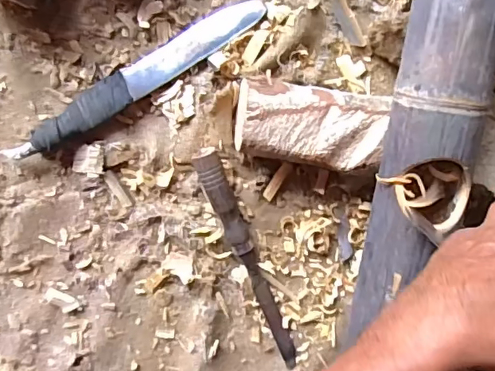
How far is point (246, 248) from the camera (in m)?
0.493
